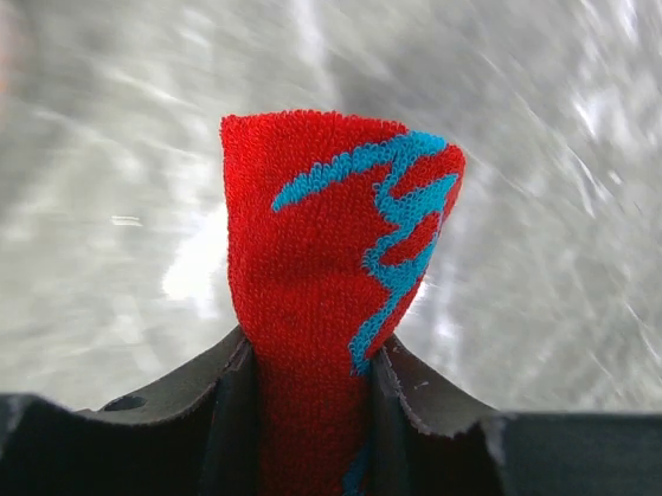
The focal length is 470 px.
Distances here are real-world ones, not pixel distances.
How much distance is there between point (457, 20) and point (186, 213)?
0.166 metres

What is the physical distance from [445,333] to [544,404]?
0.252ft

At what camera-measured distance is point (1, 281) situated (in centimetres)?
24.9

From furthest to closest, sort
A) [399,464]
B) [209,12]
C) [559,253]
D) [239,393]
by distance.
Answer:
1. [559,253]
2. [209,12]
3. [239,393]
4. [399,464]

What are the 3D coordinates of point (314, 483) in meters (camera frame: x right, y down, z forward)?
(-0.004, 0.056, 0.108)

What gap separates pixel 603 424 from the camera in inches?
1.26

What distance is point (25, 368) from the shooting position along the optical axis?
25.9 centimetres

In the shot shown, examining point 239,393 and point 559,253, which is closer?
point 239,393

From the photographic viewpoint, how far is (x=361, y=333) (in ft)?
0.341

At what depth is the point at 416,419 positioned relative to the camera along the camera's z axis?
0.064 metres

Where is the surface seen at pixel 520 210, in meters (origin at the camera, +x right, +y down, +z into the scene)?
(0.101, -0.020, 0.245)

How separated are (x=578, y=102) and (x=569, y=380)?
0.155 meters

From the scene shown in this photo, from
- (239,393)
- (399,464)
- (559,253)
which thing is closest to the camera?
(399,464)

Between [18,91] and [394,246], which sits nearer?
[394,246]

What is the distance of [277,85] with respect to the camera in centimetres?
23.2

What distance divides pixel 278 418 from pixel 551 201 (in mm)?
199

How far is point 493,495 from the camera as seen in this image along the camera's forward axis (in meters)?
0.038

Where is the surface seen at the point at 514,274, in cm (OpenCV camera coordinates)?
(10.1, 1.4, 25.2)

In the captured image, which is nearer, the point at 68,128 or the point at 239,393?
the point at 239,393

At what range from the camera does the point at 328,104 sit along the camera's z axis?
23.4 centimetres

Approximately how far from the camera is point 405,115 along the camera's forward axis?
23.6cm

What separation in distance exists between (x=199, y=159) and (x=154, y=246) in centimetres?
5.3
